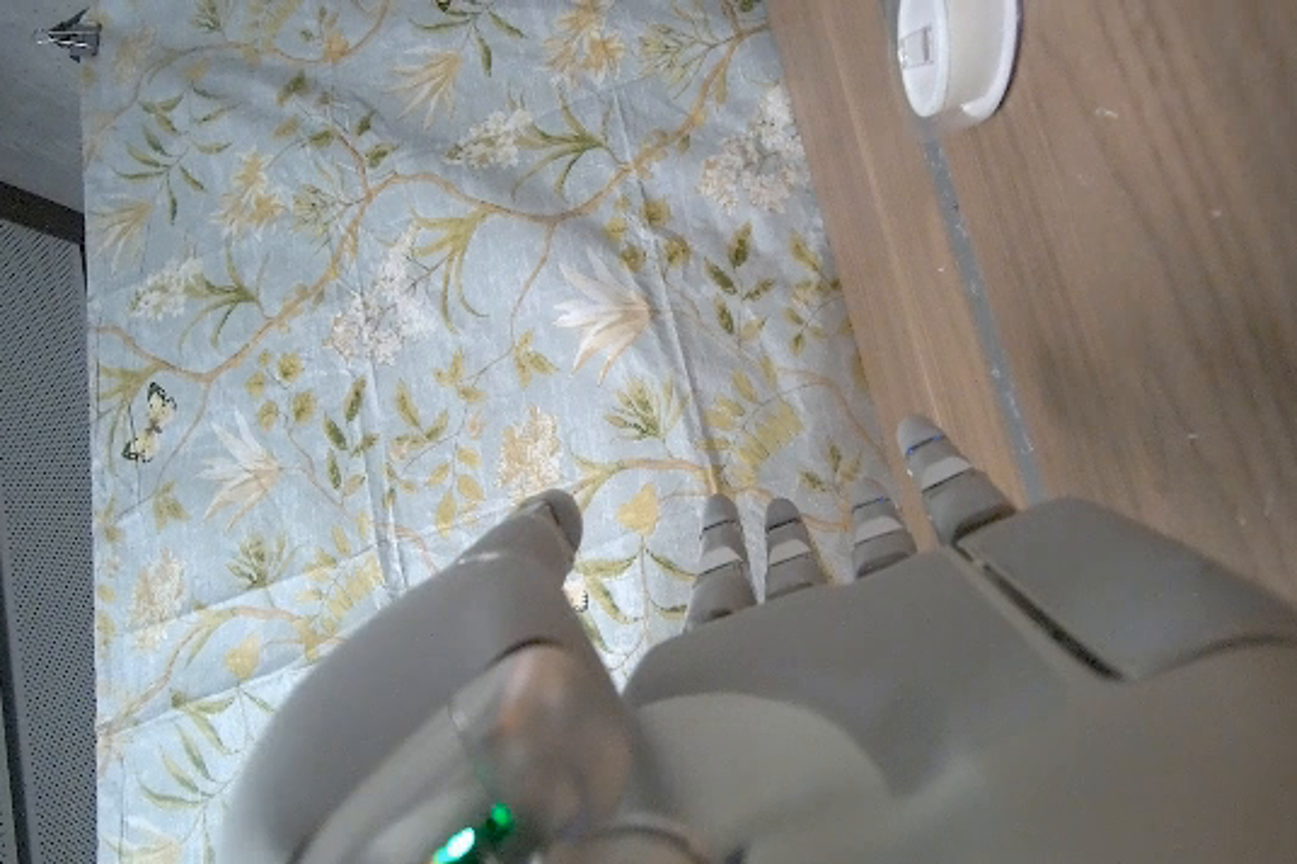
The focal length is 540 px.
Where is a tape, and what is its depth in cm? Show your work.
Pixel: (957, 49)
Opposite edges: (898, 62), (1012, 62)
Span in the image = 1012 - 898 = 114 px
Actual span: about 4.0 cm
Distance = focal length * actual span / span in the image = 540 * 4.0 / 114 = 18.9 cm
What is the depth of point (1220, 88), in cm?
11.4
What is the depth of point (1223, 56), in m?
0.112
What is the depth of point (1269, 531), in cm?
12.9
